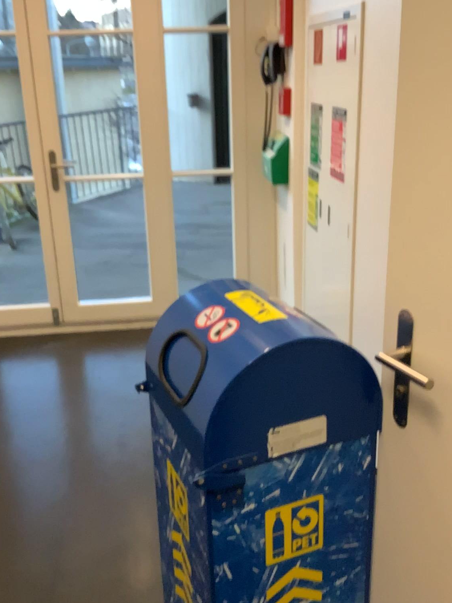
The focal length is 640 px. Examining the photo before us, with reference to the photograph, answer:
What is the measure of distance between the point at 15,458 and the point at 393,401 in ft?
6.56

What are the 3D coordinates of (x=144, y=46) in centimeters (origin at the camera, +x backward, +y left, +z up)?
(-348, 45, 140)

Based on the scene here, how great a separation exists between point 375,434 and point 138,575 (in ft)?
3.83

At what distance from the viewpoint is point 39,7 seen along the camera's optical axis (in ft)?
11.1

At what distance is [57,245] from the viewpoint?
380cm

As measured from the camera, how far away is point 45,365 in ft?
11.9

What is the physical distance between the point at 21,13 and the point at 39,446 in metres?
2.26

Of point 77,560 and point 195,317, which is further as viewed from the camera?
point 77,560

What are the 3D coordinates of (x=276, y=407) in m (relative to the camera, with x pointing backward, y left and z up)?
(-1.18, -0.09, -0.19)

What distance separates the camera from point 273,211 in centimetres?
379

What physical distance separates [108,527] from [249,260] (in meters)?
2.06

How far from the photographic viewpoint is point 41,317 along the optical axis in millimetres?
4013

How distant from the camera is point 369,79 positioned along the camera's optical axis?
7.37 feet

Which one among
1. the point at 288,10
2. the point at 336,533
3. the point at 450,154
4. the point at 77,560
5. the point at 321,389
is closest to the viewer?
the point at 450,154

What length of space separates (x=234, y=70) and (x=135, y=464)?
215 centimetres

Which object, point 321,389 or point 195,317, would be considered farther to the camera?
point 195,317

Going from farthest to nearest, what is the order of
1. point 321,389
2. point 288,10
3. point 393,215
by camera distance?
1. point 288,10
2. point 321,389
3. point 393,215

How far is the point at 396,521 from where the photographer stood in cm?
128

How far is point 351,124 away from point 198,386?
1600 millimetres

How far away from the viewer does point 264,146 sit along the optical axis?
3.73m

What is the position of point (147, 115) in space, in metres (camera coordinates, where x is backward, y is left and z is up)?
(-3.58, 0.44, 1.04)

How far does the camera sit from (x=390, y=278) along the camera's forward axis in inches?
45.7

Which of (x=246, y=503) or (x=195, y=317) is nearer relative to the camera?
(x=246, y=503)
